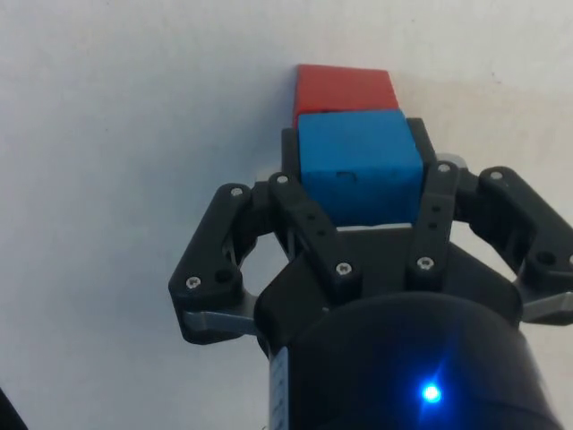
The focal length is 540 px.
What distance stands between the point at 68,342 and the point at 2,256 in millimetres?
96

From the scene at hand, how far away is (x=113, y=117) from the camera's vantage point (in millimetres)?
323

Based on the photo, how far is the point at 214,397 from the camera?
0.490 meters

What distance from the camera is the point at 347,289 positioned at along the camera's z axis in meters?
0.134

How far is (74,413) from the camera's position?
1.675 ft

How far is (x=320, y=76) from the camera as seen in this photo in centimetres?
29.0

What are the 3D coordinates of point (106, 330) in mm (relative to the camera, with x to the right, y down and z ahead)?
(-146, 84, 438)

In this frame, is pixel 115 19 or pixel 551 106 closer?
pixel 115 19

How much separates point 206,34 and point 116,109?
7.2 centimetres

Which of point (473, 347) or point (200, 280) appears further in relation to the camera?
point (200, 280)

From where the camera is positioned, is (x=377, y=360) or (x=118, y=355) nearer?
(x=377, y=360)

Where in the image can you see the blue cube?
(358,166)

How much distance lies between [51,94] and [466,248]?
28.9cm

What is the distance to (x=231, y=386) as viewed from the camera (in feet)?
1.576

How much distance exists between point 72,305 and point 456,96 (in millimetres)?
315

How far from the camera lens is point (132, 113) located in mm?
321

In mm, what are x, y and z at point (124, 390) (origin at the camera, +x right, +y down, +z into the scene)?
(-146, 147, 487)

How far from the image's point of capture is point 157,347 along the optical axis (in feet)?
1.474
